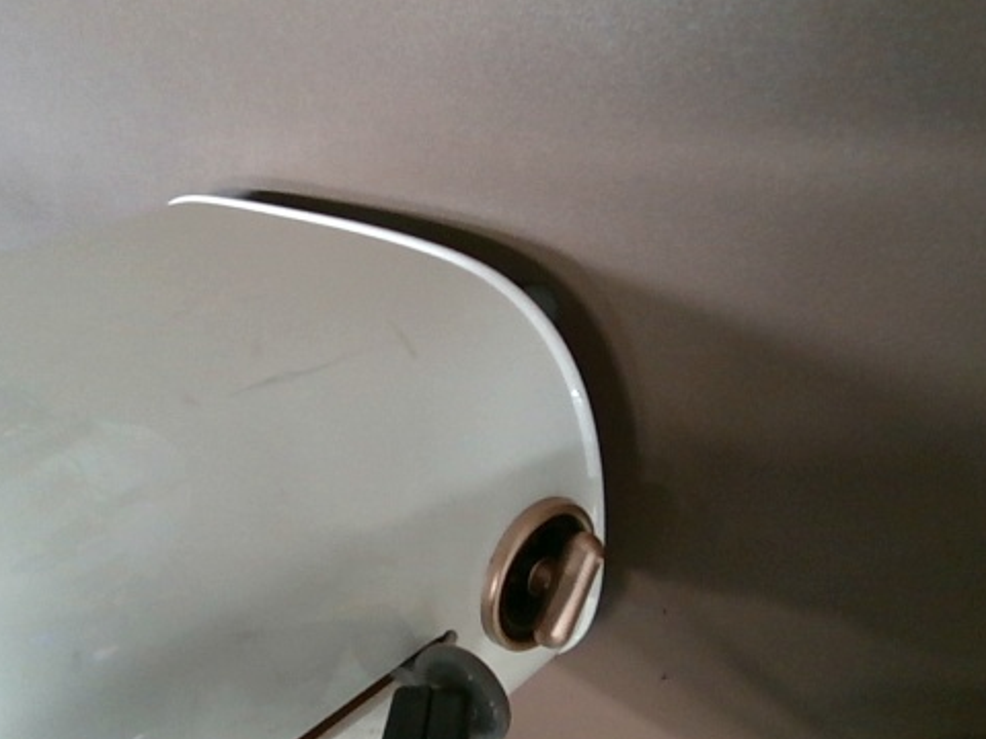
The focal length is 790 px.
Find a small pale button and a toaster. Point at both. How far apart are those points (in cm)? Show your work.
Small pale button: pixel (471, 684), depth: about 15.5 cm
Toaster: pixel (194, 545), depth: about 13.8 cm
Gap across the image: about 5.6 cm
Depth gap = 15.5 - 13.8 = 1.7 cm
Total distance = sqrt(gap across the image^2 + depth gap^2) = sqrt(5.6^2 + 1.7^2) = 5.9 cm
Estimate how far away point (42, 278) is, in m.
0.21
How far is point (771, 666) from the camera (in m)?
0.21
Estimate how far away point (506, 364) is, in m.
0.18
